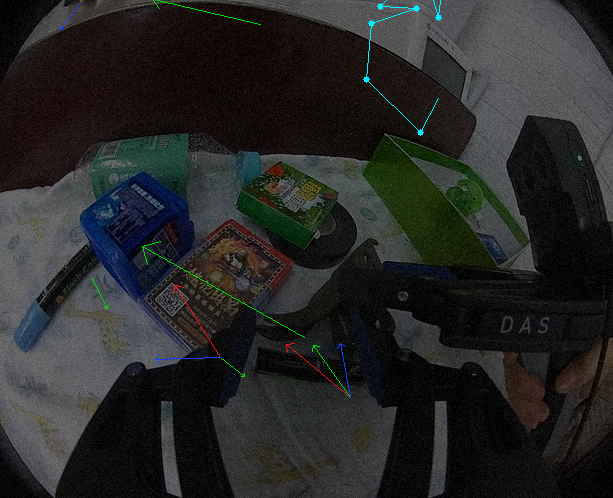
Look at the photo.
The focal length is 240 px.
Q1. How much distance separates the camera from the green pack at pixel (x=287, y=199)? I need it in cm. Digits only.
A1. 16.0

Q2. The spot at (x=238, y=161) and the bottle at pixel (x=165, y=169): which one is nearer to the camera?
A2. bottle at pixel (x=165, y=169)

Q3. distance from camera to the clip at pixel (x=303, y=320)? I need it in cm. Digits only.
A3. 11.7

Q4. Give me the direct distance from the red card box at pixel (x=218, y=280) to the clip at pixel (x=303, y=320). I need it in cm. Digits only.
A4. 5.4

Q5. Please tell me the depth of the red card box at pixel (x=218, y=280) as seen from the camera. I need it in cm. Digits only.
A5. 12.9

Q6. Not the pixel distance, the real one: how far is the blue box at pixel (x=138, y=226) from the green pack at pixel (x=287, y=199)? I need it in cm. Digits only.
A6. 9.9

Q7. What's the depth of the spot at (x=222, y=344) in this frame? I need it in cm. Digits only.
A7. 8.0

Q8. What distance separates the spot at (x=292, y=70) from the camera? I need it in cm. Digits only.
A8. 15.8

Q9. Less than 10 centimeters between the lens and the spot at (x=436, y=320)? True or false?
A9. True

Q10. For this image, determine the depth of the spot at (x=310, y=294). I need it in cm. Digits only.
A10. 16.2

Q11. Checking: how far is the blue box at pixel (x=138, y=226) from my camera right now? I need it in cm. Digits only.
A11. 9.2

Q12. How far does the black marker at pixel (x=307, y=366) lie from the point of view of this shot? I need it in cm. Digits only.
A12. 11.7

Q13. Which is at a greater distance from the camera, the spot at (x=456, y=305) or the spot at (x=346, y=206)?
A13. spot at (x=346, y=206)

